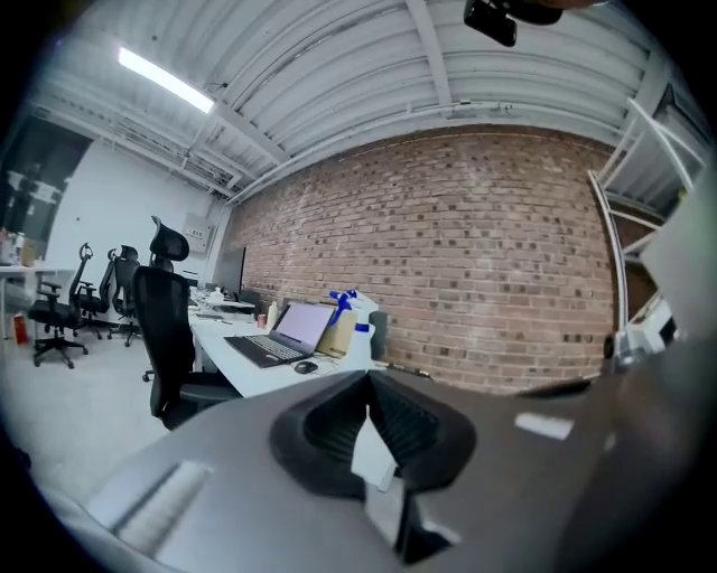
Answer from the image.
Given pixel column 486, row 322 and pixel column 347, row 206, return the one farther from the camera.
It's pixel column 347, row 206.
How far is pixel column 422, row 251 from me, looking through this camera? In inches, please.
Depth: 35.1 in.
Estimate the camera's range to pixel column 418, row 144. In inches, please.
Around 40.2 in.
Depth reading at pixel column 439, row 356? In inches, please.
Roughly 29.9 in from the viewpoint.
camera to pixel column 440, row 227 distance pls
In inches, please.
34.3 in.
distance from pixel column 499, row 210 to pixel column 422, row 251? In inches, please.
Around 19.8 in, point to point.
